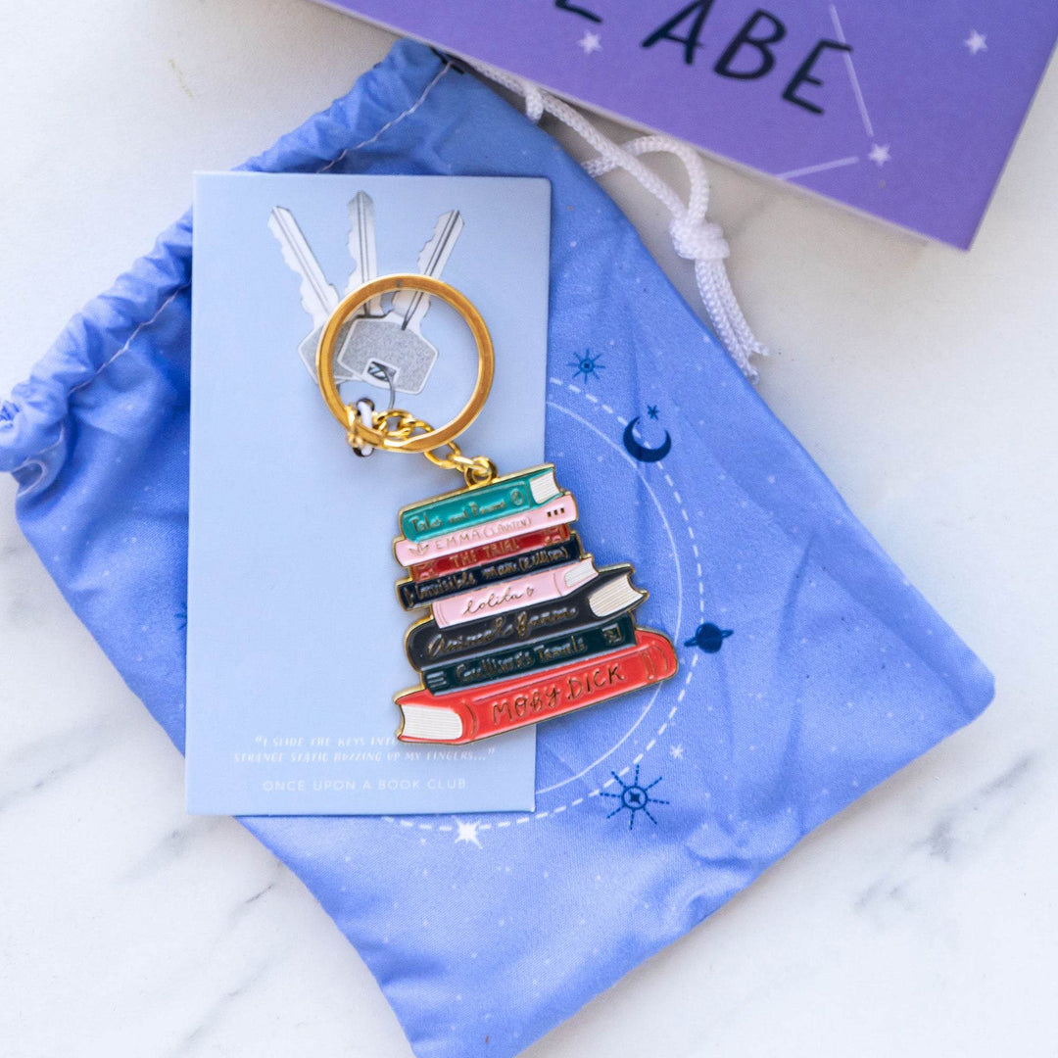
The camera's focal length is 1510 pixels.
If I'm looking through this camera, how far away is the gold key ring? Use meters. 0.269
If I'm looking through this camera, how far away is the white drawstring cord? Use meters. 0.278
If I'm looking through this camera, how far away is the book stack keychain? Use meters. 0.271
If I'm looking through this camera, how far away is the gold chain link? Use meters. 0.271
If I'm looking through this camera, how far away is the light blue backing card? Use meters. 0.276
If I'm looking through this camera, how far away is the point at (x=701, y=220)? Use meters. 0.278
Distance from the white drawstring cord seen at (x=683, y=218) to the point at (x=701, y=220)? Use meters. 0.004
